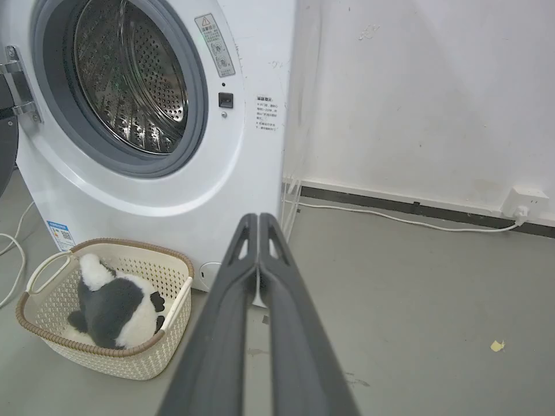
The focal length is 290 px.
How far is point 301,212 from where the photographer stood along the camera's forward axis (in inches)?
40.10

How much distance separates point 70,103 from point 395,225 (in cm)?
96.9

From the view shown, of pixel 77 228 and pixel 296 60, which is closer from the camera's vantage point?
pixel 296 60

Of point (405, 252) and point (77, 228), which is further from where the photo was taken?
point (405, 252)

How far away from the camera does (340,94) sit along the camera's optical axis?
0.863m

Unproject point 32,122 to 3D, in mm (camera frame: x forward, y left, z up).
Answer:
(517, 493, 173)

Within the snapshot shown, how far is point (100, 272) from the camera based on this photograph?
22.20 inches

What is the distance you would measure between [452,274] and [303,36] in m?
0.747

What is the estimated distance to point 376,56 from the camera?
31.19 inches

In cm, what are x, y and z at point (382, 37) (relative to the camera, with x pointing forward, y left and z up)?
(76.7, -27.9, 45.6)

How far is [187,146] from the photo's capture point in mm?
476

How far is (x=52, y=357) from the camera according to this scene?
0.538 metres

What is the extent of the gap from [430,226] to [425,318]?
38.1 cm

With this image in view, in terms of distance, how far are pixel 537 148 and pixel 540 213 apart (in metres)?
0.215

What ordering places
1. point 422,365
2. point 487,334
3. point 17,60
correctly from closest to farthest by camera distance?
point 17,60, point 422,365, point 487,334

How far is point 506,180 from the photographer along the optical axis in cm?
90.8

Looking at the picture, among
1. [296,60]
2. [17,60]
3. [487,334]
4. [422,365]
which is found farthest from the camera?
[487,334]

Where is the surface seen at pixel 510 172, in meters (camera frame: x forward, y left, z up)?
(0.892, -0.701, 0.107)

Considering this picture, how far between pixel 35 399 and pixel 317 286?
2.100 feet

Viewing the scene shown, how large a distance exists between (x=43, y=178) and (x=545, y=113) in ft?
4.198

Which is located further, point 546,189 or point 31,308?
point 546,189

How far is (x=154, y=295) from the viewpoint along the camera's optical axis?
0.560 metres

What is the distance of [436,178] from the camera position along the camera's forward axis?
0.946m
